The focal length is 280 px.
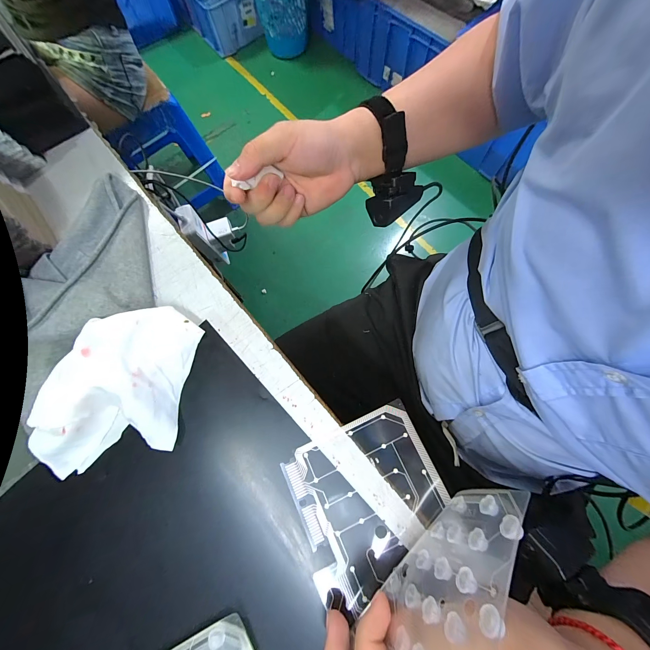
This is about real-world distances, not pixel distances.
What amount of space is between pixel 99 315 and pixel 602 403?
1.257 feet

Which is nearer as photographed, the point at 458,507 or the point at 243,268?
the point at 458,507

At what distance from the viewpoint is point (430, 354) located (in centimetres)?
34.4

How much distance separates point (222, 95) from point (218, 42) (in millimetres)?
416

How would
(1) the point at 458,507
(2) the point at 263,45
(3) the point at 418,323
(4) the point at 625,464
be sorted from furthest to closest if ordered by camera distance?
(2) the point at 263,45 → (3) the point at 418,323 → (4) the point at 625,464 → (1) the point at 458,507

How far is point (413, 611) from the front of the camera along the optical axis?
0.506 feet

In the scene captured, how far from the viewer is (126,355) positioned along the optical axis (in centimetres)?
20.2

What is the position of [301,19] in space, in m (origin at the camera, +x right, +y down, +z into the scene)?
(-0.120, -1.584, 1.446)

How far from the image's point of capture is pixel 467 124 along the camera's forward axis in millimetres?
289

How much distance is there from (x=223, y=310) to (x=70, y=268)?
0.472 ft

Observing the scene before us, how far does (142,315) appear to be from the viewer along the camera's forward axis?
0.715 feet

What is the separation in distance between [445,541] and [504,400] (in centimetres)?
16.1

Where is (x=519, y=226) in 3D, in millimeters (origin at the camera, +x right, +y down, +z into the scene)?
(150, -77, 216)

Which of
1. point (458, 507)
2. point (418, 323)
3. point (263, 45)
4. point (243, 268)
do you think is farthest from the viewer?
point (263, 45)

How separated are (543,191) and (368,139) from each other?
6.06 inches

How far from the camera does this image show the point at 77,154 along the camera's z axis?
0.292 meters

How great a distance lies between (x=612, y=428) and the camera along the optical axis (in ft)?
0.660

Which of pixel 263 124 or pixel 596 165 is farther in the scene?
pixel 263 124

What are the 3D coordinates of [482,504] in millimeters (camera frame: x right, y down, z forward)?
(89, 102, 158)

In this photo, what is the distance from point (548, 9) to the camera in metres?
0.180

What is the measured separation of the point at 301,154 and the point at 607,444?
0.334m

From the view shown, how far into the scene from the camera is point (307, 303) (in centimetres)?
121.7

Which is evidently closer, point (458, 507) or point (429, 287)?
point (458, 507)
